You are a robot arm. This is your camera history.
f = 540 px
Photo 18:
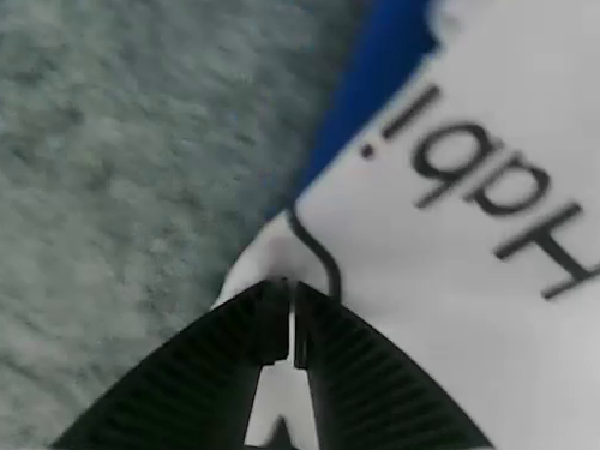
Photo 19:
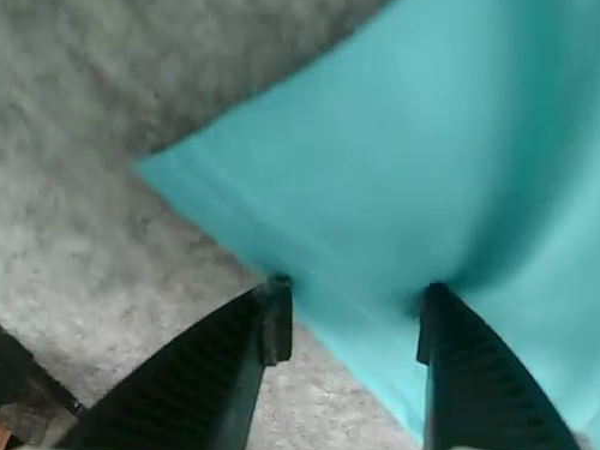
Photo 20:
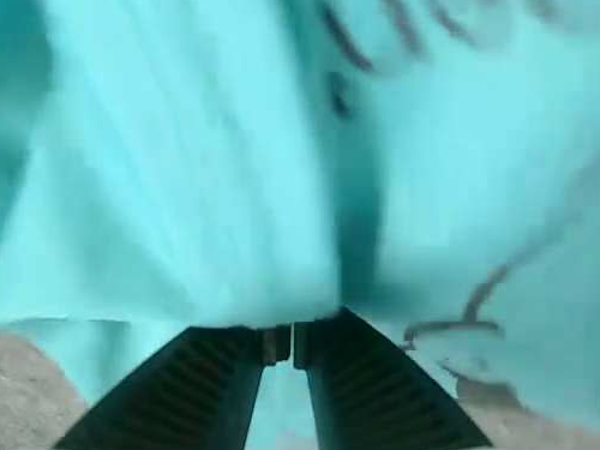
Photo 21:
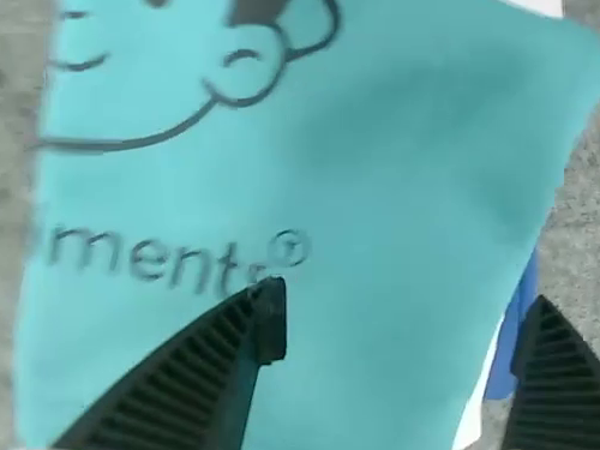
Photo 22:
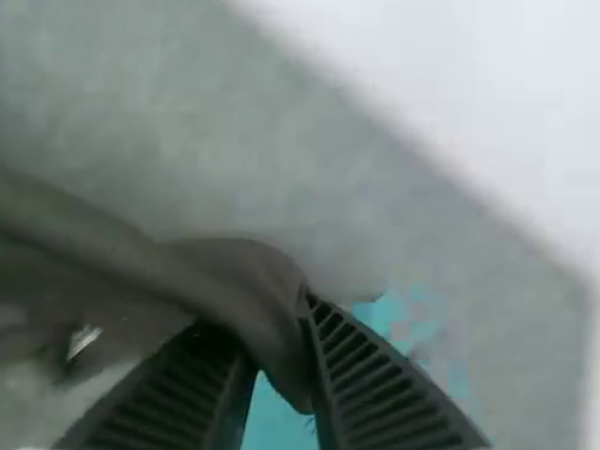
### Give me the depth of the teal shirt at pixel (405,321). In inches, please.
18.6 inches

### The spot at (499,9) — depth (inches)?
15.8 inches

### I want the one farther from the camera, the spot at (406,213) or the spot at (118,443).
the spot at (406,213)

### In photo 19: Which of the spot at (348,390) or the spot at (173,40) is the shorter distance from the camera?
the spot at (173,40)

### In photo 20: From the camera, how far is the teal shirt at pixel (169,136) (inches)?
4.2 inches

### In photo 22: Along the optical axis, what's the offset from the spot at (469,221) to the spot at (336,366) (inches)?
-17.7 inches

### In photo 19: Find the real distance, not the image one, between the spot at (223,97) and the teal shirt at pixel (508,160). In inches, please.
2.0 inches

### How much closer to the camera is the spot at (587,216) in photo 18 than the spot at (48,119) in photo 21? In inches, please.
1.6 inches

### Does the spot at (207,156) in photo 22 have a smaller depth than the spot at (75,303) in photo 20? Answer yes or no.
no

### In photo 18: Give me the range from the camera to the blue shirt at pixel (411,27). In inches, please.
4.5 inches

